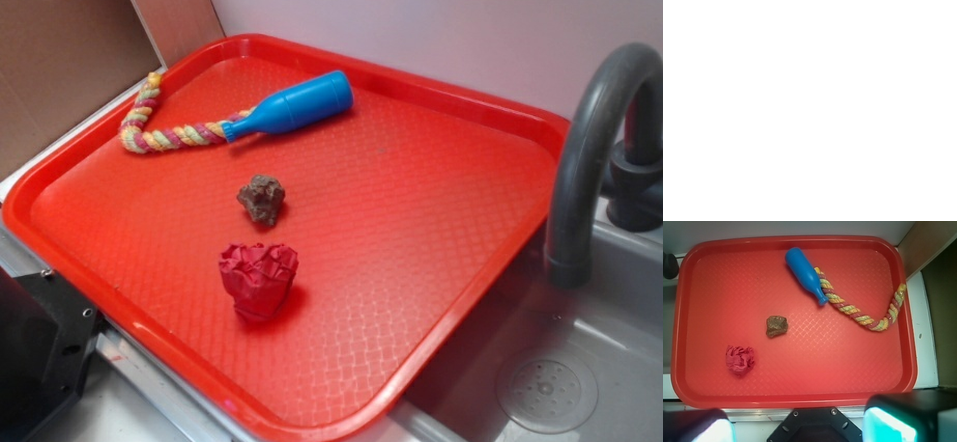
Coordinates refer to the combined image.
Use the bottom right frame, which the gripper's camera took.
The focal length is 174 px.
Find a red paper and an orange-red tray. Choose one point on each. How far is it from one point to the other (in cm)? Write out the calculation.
Red paper: pixel (740, 359), depth ≈ 26.0 cm
Orange-red tray: pixel (851, 364), depth ≈ 29.5 cm
Offset across the image ≈ 17.8 cm
Depth offset = 29.5 - 26.0 = 3.5 cm
Straight-line distance = √(offset across the image² + depth offset²) = √(17.8² + 3.5²) = 18.1 cm
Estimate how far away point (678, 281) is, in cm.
29.3
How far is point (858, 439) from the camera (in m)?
0.253
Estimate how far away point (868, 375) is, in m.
0.294
